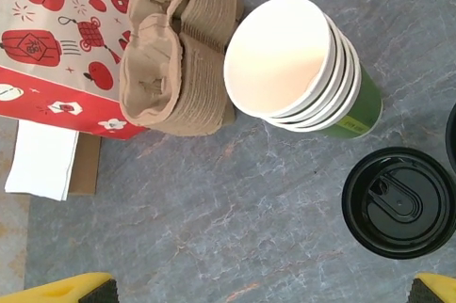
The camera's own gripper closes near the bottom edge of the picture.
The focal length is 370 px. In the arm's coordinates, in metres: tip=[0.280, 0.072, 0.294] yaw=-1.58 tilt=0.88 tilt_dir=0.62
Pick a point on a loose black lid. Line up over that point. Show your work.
Loose black lid: at (400, 201)
Where the gripper would land: (452, 249)
Gap right in the picture ≈ -0.028 m
Gap up in the picture ≈ 0.040 m
Picture right, in the arm's axes = (cos(yaw), sin(yaw)) = (cos(-1.58), sin(-1.58)) = (-0.009, -1.000)
Picture up, in the arm's axes = (-sin(yaw), cos(yaw)) = (1.000, -0.009)
Move = gap right × picture right + gap up × picture up = -0.028 × (-0.009, -1.000) + 0.040 × (1.000, -0.009) = (0.040, 0.028) m
Target = tip + move = (0.280, 0.072) + (0.040, 0.028) = (0.320, 0.100) m
Distance to move = √(0.040² + 0.028²) = 0.049 m
Lined up already (within 0.02 m)? 0.049 ≥ 0.02, so no
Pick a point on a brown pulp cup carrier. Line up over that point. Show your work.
Brown pulp cup carrier: at (177, 41)
Where the gripper would land: (452, 249)
Gap right in the picture ≈ -0.210 m
Gap up in the picture ≈ 0.205 m
Picture right, in the arm's axes = (cos(yaw), sin(yaw)) = (cos(-1.58), sin(-1.58)) = (-0.009, -1.000)
Picture up, in the arm's axes = (-sin(yaw), cos(yaw)) = (1.000, -0.009)
Move = gap right × picture right + gap up × picture up = -0.210 × (-0.009, -1.000) + 0.205 × (1.000, -0.009) = (0.207, 0.208) m
Target = tip + move = (0.280, 0.072) + (0.207, 0.208) = (0.487, 0.280) m
Distance to move = √(0.207² + 0.208²) = 0.293 m
Lined up already (within 0.02 m)? 0.293 ≥ 0.02, so no
